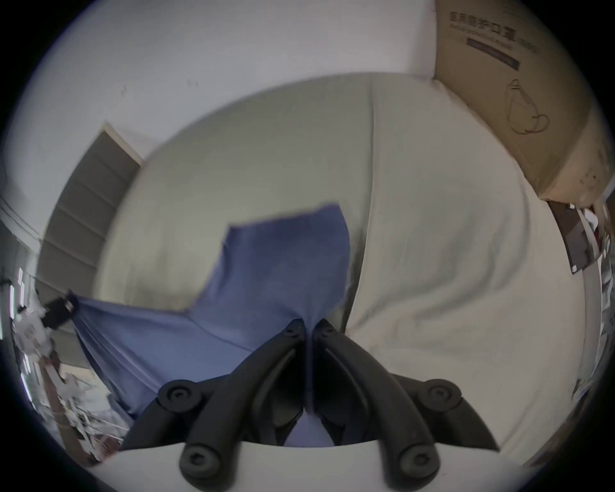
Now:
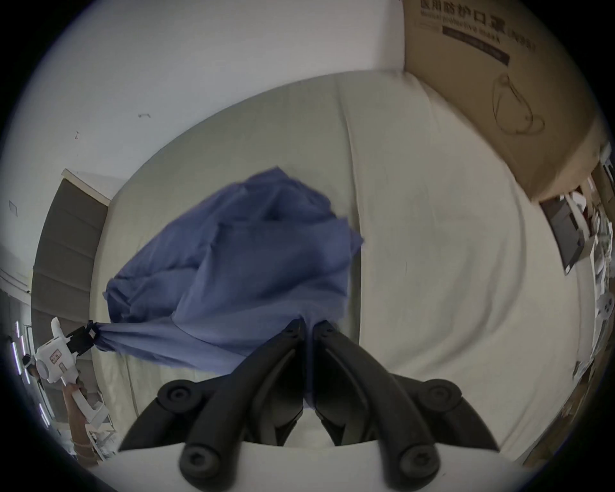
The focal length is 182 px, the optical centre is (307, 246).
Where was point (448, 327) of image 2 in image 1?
[451, 284]
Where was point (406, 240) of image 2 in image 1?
[413, 199]
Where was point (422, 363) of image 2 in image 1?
[422, 315]
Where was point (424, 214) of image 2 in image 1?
[432, 183]
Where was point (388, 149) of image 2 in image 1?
[406, 134]
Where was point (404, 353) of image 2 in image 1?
[404, 300]
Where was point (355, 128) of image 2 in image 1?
[380, 116]
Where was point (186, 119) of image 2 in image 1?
[231, 98]
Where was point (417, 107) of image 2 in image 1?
[439, 108]
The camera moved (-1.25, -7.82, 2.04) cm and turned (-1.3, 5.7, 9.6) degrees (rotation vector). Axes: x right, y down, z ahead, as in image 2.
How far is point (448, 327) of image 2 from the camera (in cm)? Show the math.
Same point in image 1: (451, 284)
Lens distortion: too large to triangulate
Depth by eye: about 14.8 cm
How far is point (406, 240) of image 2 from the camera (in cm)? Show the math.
Same point in image 1: (413, 199)
Lens distortion: too large to triangulate
Depth by eye: about 19.2 cm
